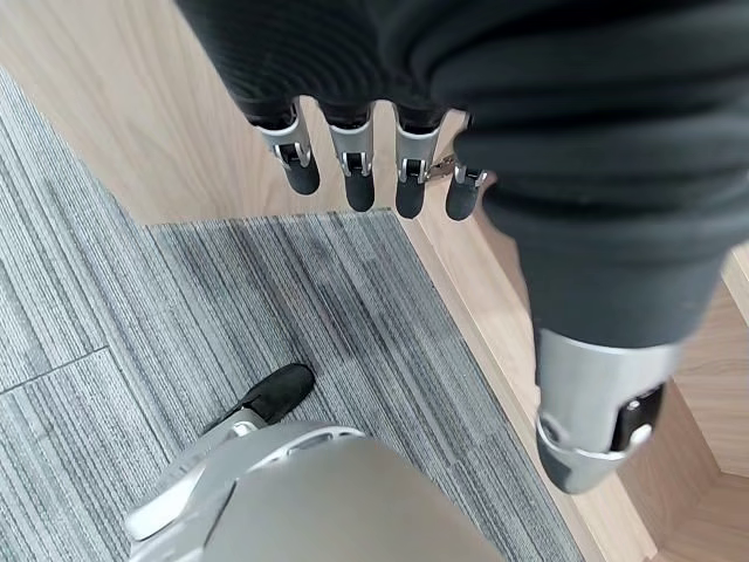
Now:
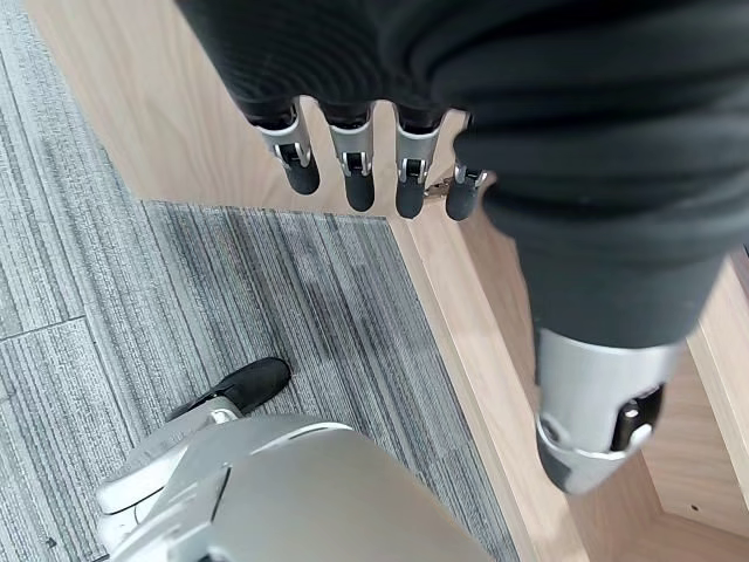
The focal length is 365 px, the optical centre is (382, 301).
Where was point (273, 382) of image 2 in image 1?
[298, 387]
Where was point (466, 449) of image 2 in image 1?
[503, 432]
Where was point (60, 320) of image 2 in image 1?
[85, 353]
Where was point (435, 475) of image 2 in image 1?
[475, 462]
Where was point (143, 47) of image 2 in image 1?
[112, 69]
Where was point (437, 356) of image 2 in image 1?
[461, 341]
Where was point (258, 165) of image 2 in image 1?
[251, 173]
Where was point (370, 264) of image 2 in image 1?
[380, 257]
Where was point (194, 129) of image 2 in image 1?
[181, 145]
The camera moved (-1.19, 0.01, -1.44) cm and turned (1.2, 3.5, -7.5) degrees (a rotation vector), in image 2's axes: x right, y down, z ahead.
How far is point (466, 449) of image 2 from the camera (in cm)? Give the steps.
Match in image 1: (503, 432)
Lens distortion: small
Without the rotation = (503, 432) rotated by (-1.2, -3.5, 7.5) degrees = (461, 452)
Shift in x = 461 - 466 = -5 px, too small to triangulate
Estimated depth ≈ 71.4 cm
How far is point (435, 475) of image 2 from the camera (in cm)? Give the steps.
Match in image 1: (475, 462)
Lens distortion: small
Without the rotation = (475, 462) rotated by (-1.2, -3.5, 7.5) degrees = (430, 479)
Shift in x = 430 - 435 = -5 px, too small to triangulate
Estimated depth ≈ 68.2 cm
